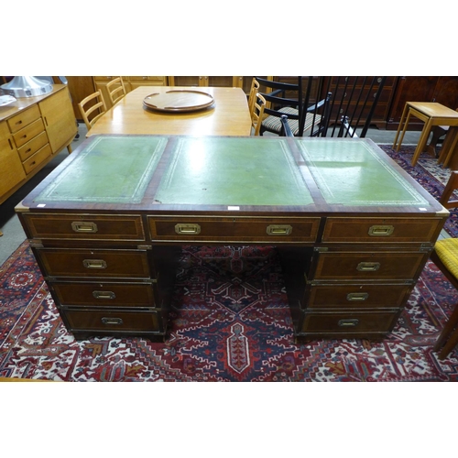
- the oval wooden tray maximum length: 53 cm
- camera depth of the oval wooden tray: 315 cm
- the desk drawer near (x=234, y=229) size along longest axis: 69 cm
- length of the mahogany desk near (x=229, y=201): 188 cm
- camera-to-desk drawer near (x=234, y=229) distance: 175 cm
